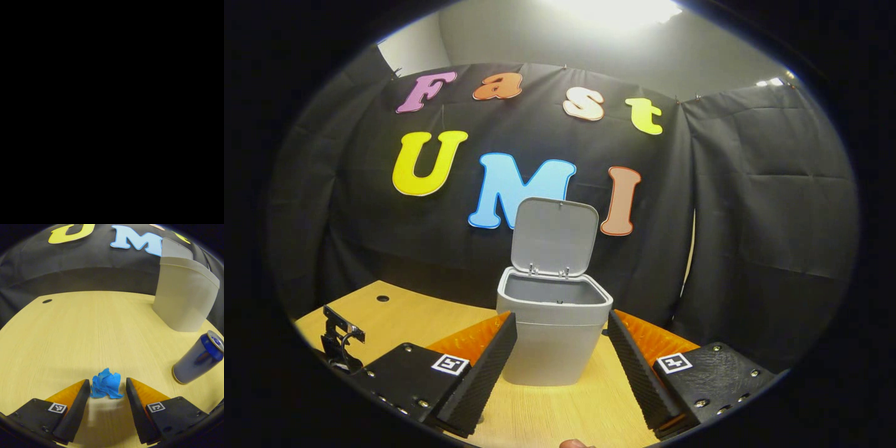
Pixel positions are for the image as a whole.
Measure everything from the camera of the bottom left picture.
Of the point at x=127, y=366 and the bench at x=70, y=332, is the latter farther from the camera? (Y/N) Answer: Y
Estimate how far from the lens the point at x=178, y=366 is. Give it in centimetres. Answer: 16.9 centimetres
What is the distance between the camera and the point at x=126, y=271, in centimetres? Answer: 49.1 centimetres
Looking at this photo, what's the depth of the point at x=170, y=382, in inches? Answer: 6.3 inches
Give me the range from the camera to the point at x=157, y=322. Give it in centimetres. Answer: 33.7 centimetres
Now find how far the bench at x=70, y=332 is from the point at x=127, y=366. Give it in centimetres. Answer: 17.5 centimetres
